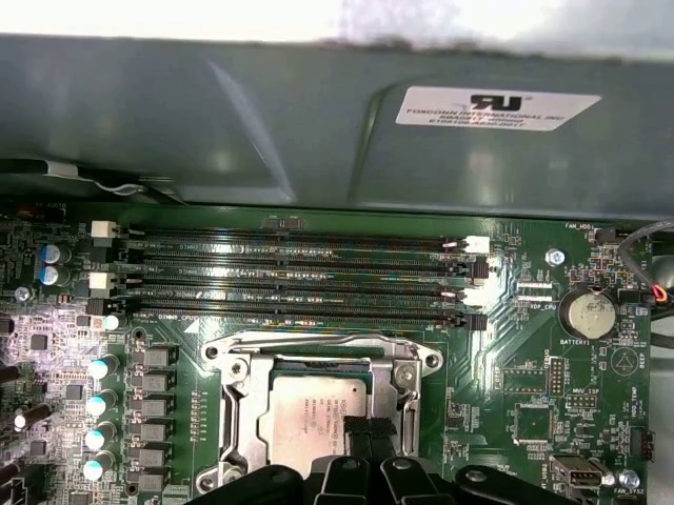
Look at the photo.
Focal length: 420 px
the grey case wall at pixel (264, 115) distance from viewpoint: 8.1cm
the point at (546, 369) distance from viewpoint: 17.9cm
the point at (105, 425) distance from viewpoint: 17.4cm
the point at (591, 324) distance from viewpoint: 17.4cm
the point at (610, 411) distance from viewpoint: 17.9cm
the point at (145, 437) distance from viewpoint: 17.0cm
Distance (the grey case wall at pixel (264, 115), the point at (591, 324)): 16.2cm
